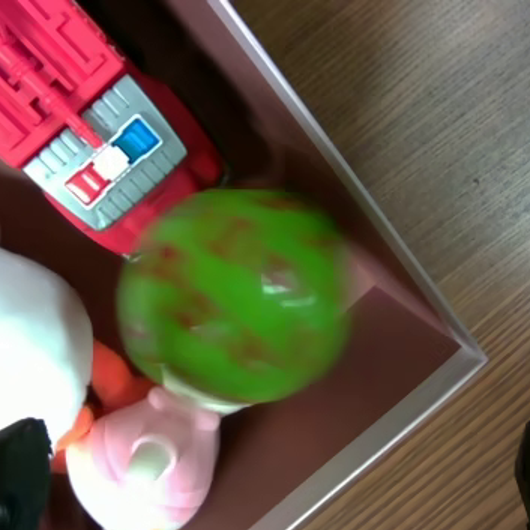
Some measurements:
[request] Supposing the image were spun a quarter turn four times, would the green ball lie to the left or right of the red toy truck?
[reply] right
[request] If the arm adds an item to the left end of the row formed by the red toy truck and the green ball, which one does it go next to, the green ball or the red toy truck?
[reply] the red toy truck
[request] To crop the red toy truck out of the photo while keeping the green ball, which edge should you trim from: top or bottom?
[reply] top
